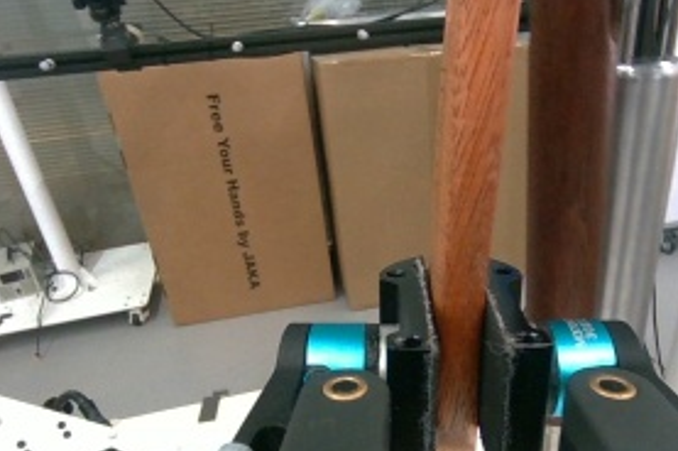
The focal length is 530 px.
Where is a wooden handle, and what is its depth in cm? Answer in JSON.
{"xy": [573, 57], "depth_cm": 10.4}
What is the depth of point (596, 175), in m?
0.113
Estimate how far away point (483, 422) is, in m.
0.094
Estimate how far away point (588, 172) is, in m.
0.112
